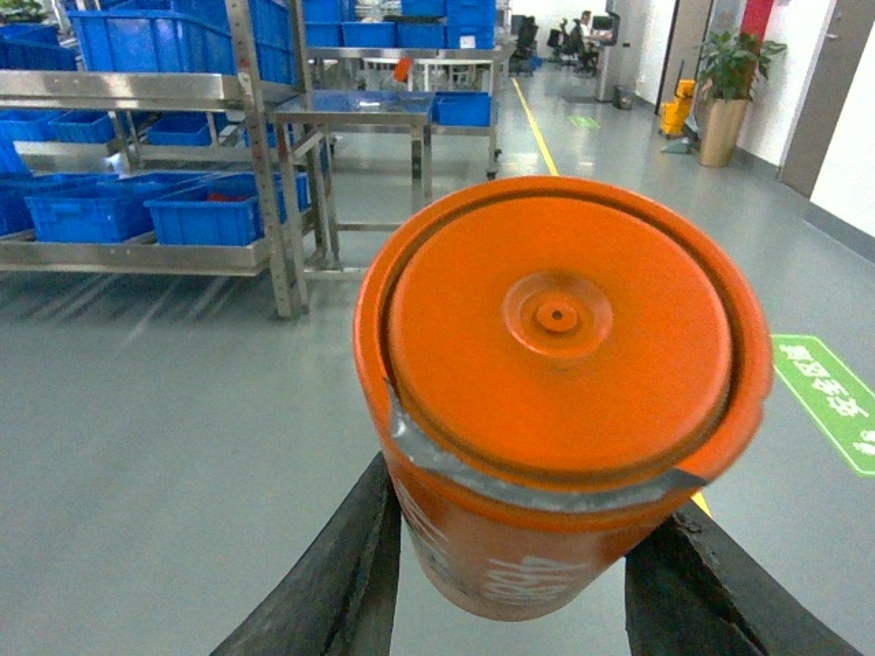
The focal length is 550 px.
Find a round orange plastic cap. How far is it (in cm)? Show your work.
Pixel: (553, 390)
Edge pixels: (410, 217), (663, 519)
Size in the image = sqrt((663 - 410)^2 + (519 - 217)^2) = 394 px
Real size ≈ 4.7 cm
Distance from the camera = focal length * real size / size in the image = 550 * 4.7 / 394 = 6.6 cm
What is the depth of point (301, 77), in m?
2.276
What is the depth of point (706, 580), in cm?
6.9
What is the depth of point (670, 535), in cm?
7.5
